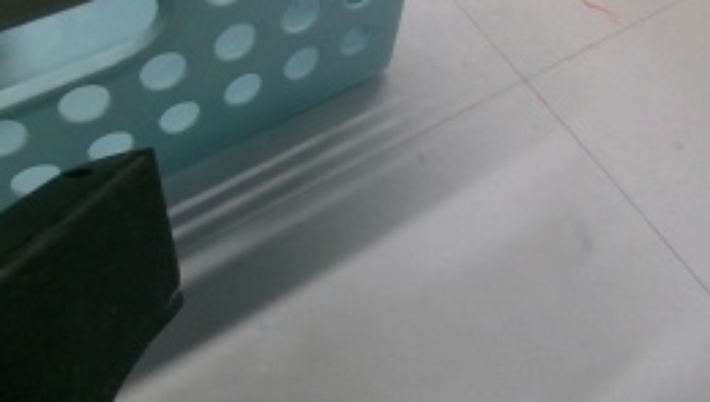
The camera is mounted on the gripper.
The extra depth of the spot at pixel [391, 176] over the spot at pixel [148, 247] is 7 centimetres.
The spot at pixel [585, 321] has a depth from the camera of 14 centimetres.
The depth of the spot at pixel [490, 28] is 18 centimetres.
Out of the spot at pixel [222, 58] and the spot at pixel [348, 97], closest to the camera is the spot at pixel [222, 58].
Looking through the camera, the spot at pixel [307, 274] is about 14 centimetres away.
